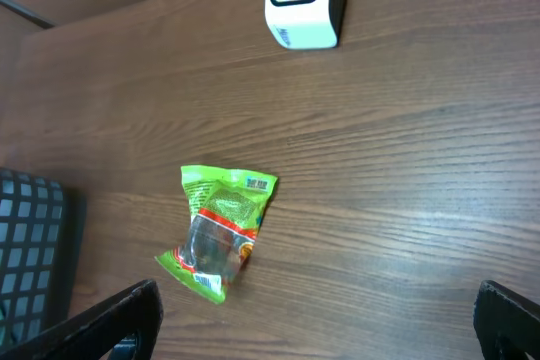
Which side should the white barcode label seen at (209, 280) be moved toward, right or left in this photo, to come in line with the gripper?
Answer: Right
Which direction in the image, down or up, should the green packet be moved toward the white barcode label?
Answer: Down
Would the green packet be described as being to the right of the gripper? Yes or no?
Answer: No
